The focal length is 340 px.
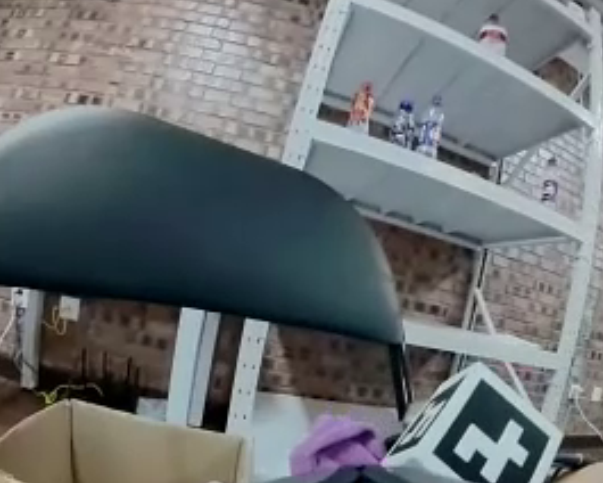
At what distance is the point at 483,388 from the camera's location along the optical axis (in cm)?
15.5

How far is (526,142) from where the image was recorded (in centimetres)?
126.9

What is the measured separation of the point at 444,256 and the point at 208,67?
1336 mm

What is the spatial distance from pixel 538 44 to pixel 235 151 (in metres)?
1.542

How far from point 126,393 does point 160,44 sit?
4.836 ft

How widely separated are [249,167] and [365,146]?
51.7 cm

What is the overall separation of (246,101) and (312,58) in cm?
68.4

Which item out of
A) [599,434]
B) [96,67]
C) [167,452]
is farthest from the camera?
[599,434]

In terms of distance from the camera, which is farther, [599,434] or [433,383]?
[599,434]

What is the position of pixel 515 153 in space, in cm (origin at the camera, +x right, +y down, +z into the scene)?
(96.7, -44.0, 141.3)

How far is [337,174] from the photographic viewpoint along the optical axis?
42.40 inches

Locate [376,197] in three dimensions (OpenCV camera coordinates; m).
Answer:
(0.269, -0.166, 1.241)

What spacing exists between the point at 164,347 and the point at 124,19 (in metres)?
1.467

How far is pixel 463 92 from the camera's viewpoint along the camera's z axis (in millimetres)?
1120

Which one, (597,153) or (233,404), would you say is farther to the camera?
(597,153)

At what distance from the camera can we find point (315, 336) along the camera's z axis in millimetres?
1385

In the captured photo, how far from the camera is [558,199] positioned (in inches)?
64.77

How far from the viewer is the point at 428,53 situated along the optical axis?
3.253 ft

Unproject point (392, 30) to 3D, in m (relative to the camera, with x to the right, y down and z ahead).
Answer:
(0.248, -0.631, 0.943)

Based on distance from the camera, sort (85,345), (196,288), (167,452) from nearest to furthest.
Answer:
1. (196,288)
2. (167,452)
3. (85,345)

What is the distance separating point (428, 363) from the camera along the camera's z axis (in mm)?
1426

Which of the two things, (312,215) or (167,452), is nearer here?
(312,215)

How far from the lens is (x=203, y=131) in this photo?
142.6 cm
